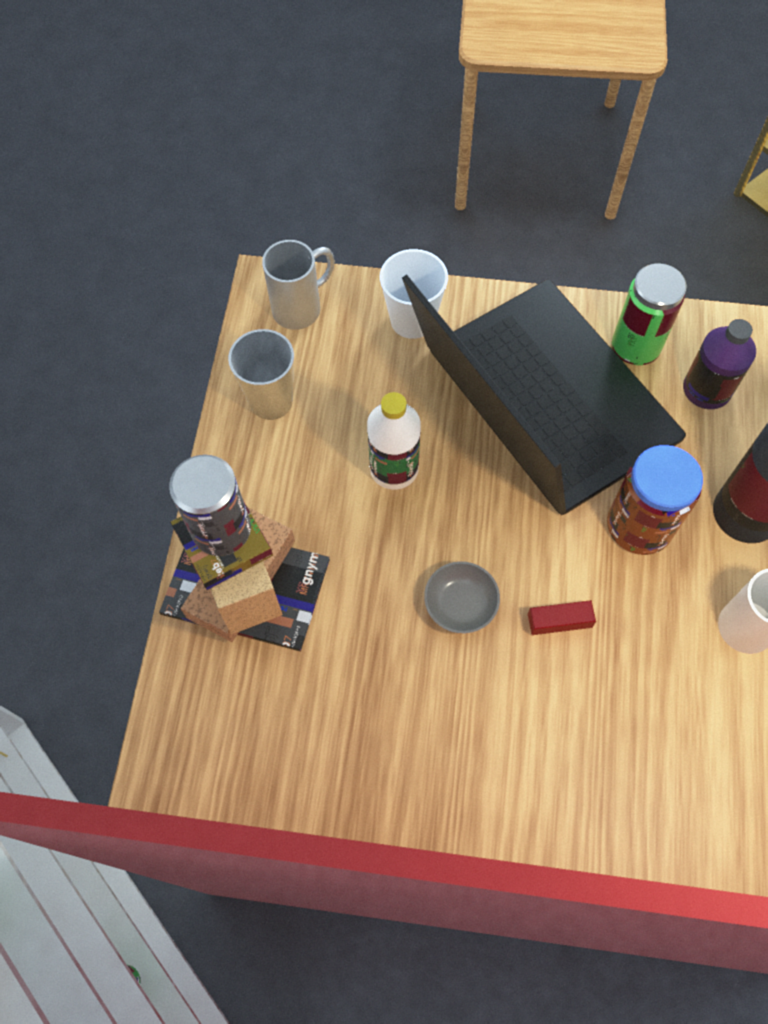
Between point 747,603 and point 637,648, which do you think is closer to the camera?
point 747,603

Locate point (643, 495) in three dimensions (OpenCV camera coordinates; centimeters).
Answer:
(29.9, -1.9, 112.2)

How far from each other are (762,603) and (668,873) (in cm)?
34.7

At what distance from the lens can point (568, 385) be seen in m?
1.336

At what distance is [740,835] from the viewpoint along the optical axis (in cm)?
110.6

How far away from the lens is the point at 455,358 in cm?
121.7

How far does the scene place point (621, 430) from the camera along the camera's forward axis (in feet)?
4.291

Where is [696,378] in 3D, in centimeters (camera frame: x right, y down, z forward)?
(41.6, -17.8, 129.7)

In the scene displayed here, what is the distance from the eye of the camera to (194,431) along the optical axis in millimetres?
2226

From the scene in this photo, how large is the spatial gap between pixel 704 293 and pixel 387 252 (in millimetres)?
780

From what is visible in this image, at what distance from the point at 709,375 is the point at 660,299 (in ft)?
0.401

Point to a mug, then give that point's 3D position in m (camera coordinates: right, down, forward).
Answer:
(298, 294), at (-0.116, -0.296, 1.323)

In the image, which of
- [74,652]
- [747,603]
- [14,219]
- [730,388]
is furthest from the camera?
[14,219]

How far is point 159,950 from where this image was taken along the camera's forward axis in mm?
1768

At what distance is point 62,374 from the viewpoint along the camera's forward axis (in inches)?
90.29

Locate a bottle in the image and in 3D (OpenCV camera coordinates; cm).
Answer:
(720,365), at (43.0, -18.7, 124.3)

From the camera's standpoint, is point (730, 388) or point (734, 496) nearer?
point (734, 496)

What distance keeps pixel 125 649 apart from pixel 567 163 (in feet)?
5.410

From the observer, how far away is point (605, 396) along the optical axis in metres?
1.330
